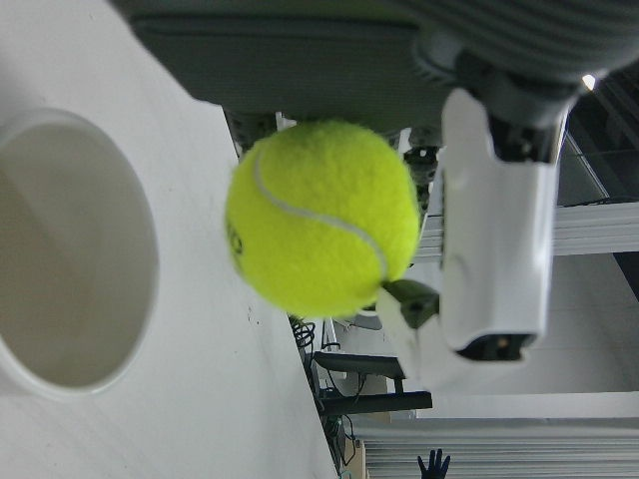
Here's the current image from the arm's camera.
At which pixel can you see the ball, and how far away, in meters?
(321, 214), 0.103m
Let me check the distance from the spot at pixel (294, 121) to the spot at pixel (64, 346). (Unit: meters) Number only.
0.139
What is the depth value of the spot at pixel (207, 183) (meters)? Number only.
0.484
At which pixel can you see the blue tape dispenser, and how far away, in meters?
can't see any blue tape dispenser
what depth is the cup at
(Unit: meters) Number only.
0.202
